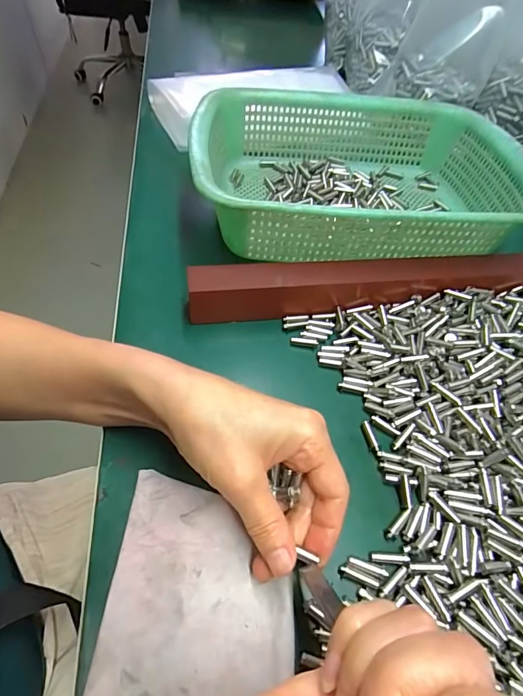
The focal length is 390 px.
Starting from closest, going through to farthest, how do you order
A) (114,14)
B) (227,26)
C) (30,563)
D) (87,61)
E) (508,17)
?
(30,563)
(508,17)
(227,26)
(114,14)
(87,61)

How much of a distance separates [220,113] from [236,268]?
0.664ft

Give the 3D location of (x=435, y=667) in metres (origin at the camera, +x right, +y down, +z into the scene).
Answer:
(0.049, 0.090, 0.115)

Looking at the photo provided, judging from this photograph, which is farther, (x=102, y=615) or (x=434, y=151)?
(x=434, y=151)

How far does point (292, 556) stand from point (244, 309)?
0.173m

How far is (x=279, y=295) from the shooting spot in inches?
11.80

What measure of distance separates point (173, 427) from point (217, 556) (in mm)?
77

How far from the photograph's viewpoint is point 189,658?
188mm

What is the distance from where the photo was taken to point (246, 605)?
0.670 feet

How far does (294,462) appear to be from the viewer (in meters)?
0.203

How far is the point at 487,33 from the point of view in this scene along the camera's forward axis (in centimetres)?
42.8

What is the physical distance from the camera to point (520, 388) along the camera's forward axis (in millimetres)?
279

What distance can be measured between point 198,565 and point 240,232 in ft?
0.755

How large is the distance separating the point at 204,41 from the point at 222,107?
29.72 inches

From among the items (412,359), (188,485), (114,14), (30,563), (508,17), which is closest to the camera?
(188,485)

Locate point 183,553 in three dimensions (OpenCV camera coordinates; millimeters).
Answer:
(-42, 109, 215)

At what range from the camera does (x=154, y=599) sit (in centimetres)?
20.1

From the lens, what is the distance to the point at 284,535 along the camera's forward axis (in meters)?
0.194

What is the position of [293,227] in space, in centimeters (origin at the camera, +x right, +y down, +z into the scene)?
(2.5, -9.4, 30.2)

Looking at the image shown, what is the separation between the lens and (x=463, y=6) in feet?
1.350

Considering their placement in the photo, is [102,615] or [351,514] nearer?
[102,615]

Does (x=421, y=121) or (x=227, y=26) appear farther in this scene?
(x=227, y=26)

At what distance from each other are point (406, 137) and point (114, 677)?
20.21 inches
